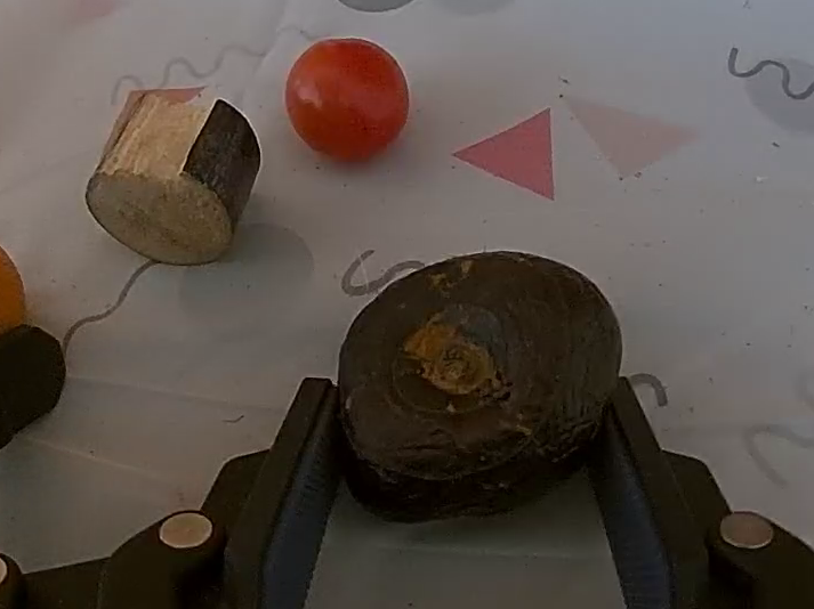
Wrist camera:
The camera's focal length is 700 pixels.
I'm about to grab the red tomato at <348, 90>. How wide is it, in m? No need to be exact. Approx. 0.03 m.
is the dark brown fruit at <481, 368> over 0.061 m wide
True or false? False.
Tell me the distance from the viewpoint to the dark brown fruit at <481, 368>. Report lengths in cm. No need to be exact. Approx. 10 cm.
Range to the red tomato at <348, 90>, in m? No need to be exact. Approx. 0.16 m.
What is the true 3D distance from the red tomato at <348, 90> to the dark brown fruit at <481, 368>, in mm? Approx. 78 mm.
